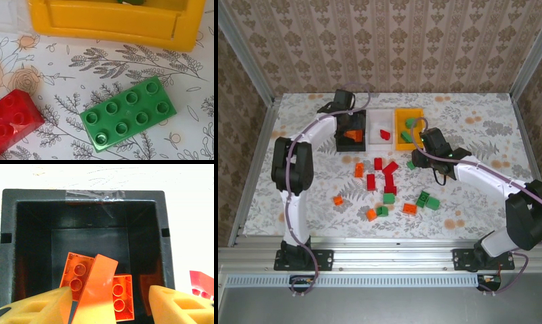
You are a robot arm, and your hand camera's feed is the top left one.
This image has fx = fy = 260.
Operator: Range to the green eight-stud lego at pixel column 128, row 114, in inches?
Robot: 7.4 inches
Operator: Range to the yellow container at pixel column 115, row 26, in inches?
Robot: 7.3 inches
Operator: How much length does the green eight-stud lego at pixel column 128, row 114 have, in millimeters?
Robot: 63 millimeters
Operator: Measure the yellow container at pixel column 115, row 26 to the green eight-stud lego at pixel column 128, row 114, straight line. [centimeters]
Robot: 6.3 centimeters
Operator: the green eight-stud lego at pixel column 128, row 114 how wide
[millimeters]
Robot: 30 millimeters
